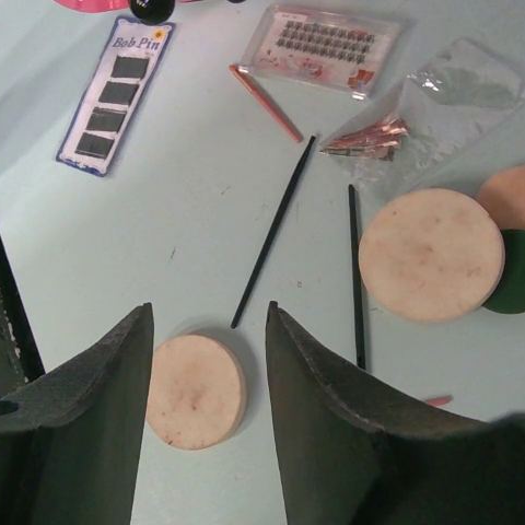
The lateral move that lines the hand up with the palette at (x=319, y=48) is 91 millimeters right.
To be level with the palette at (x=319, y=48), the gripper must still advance 302 millimeters.
